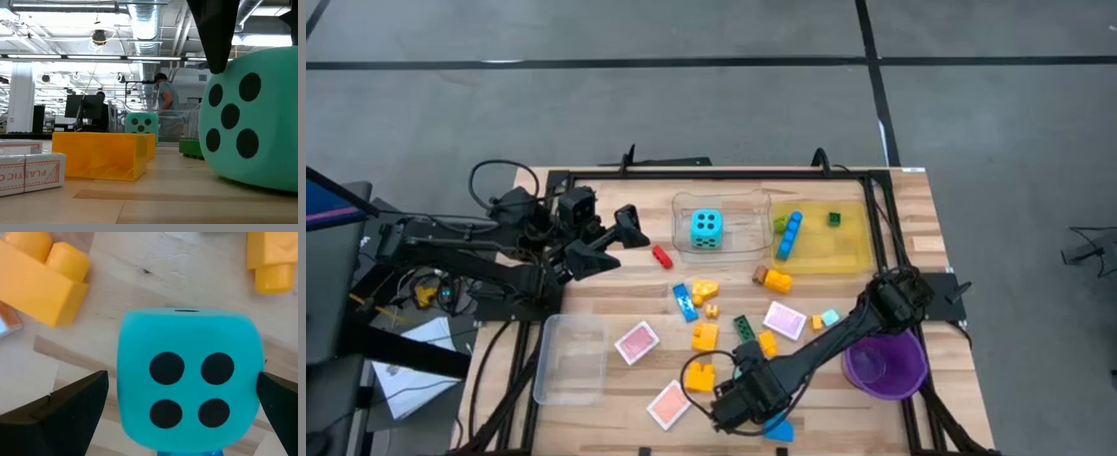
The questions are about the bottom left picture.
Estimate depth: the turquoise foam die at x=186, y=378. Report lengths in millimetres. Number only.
101

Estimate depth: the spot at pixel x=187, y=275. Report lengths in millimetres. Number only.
164

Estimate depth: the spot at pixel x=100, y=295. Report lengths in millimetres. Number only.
174

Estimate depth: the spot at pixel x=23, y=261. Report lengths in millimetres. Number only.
144

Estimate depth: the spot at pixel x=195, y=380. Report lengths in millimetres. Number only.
101

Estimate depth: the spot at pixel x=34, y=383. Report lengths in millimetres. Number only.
197

